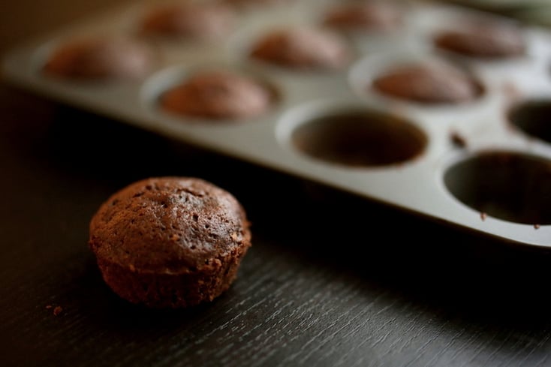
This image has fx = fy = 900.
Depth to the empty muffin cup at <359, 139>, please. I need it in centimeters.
44 centimeters
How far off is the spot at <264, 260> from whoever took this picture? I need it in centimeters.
36 centimeters
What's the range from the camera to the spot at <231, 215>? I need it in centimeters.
34 centimeters
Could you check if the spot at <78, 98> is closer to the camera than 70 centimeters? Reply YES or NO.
YES
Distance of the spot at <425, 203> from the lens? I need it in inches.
14 inches
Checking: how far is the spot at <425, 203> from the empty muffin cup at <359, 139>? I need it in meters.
0.09 meters
